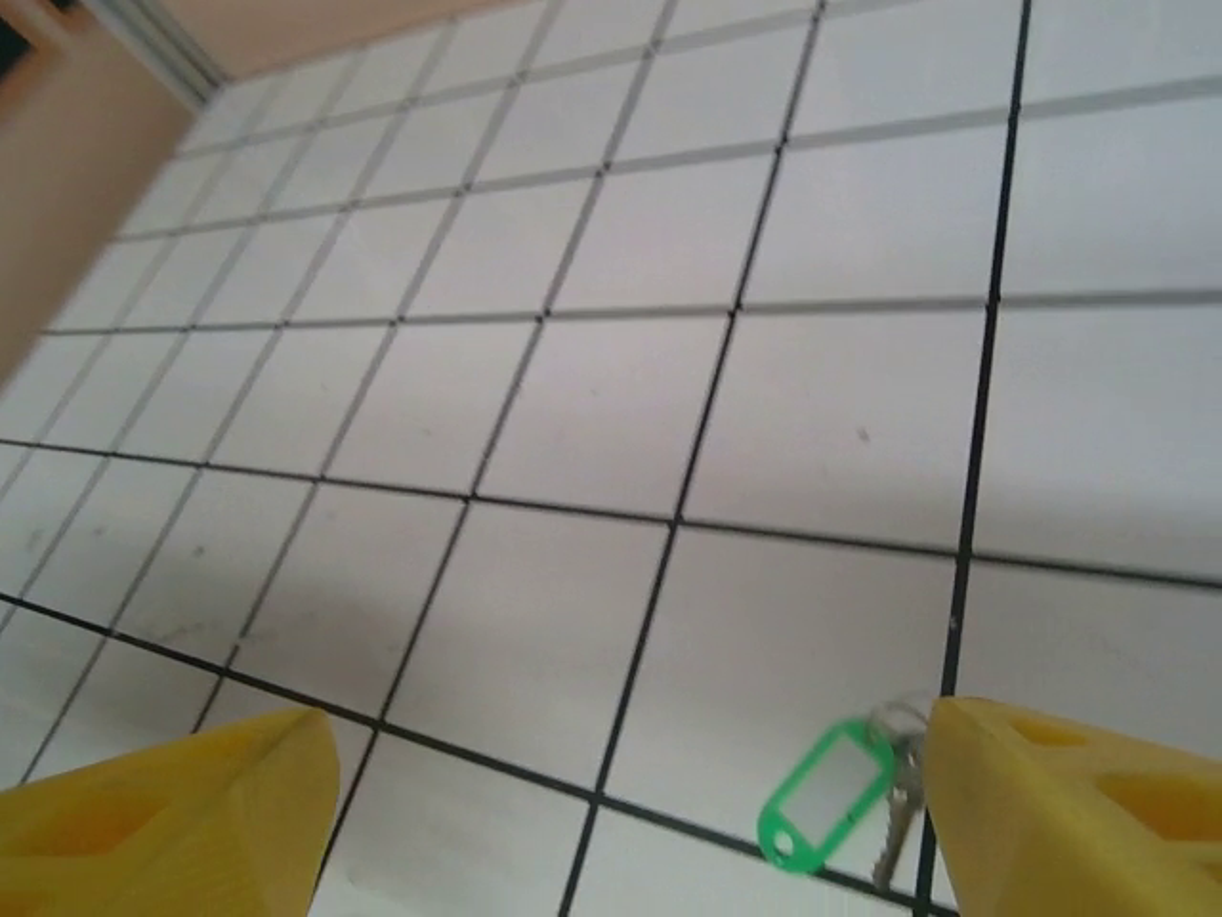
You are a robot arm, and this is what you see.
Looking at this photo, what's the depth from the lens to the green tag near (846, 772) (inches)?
8.6 inches
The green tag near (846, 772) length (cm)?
4.8 centimeters
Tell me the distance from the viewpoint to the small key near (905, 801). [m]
0.209 meters
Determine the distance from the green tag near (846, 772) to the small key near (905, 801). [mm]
17 millimeters
